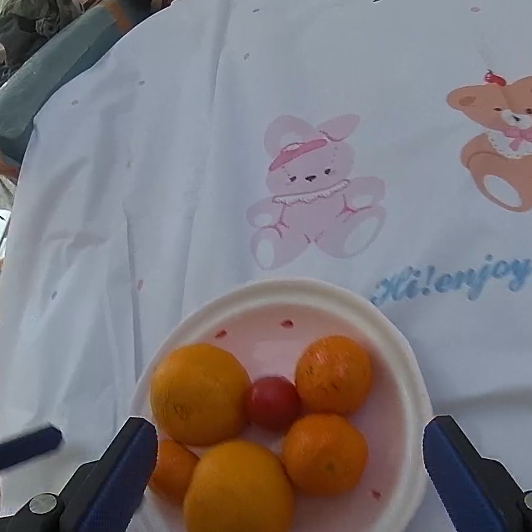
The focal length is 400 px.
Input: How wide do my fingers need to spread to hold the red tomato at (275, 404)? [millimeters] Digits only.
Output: 29
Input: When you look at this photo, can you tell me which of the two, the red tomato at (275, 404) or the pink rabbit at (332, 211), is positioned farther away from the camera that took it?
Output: pink rabbit
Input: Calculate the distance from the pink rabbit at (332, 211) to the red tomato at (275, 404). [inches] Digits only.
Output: 5.7
